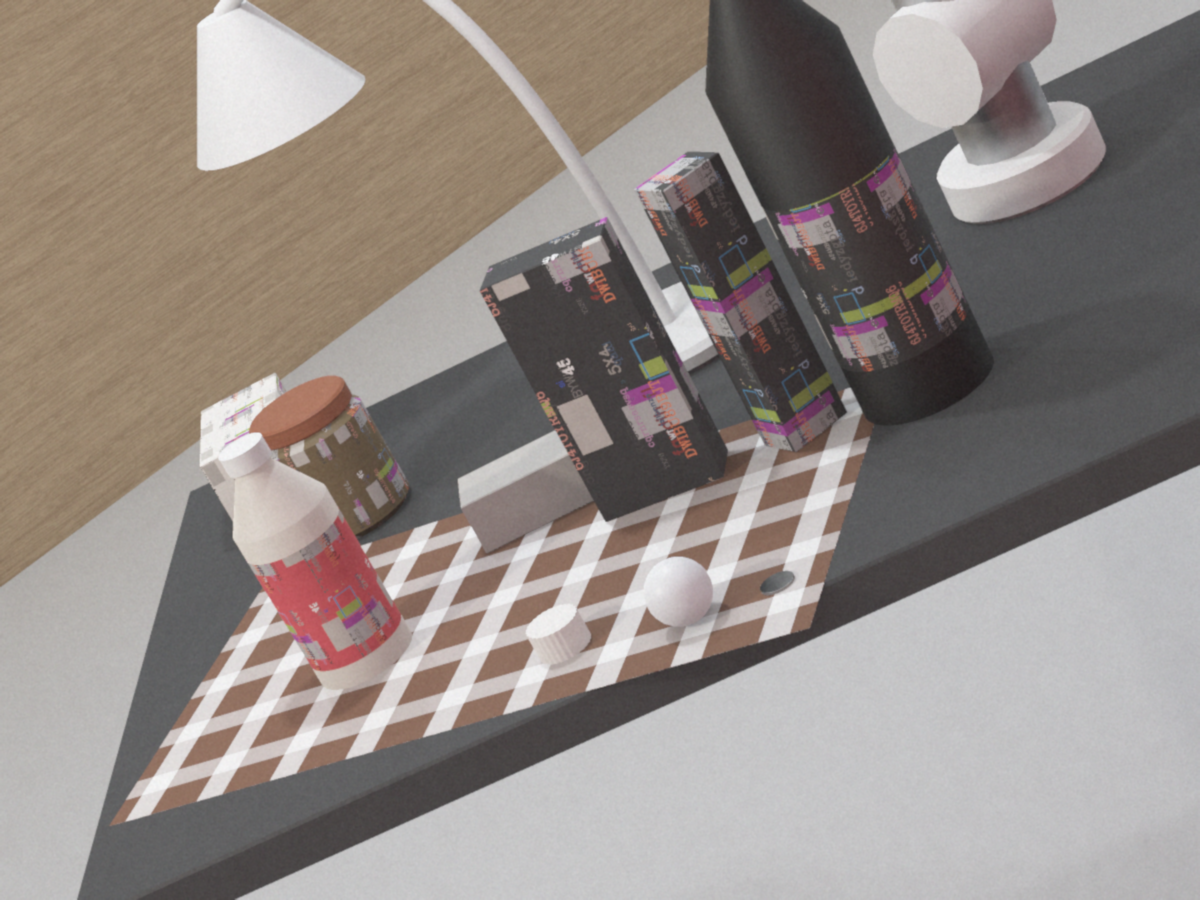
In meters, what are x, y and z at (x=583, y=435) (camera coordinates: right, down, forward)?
(-0.010, -0.009, 1.667)

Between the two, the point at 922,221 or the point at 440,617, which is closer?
the point at 922,221

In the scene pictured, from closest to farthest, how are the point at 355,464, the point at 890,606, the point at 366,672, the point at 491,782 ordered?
the point at 491,782 < the point at 366,672 < the point at 355,464 < the point at 890,606

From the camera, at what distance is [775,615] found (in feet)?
4.838

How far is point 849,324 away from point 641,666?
253 mm

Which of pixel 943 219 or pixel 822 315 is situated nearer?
pixel 822 315

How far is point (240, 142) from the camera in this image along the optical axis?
1889mm

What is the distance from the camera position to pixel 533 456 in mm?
1745

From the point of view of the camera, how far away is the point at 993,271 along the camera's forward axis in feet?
5.759

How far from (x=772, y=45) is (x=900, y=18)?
28.3 centimetres

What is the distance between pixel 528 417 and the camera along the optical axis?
1925 millimetres

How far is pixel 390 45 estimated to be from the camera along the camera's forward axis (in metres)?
5.410

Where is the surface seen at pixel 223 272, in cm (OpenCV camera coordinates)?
(-74.8, -35.2, 523.0)

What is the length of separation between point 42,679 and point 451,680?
118.78 inches

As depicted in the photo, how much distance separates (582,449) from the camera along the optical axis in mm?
1672

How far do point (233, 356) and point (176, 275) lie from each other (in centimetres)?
20.2

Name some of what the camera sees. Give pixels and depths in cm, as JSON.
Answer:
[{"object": "coin", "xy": [777, 583], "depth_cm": 150.3}, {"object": "ball", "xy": [678, 591], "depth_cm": 149.1}]

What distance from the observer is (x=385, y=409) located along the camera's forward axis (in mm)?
2088
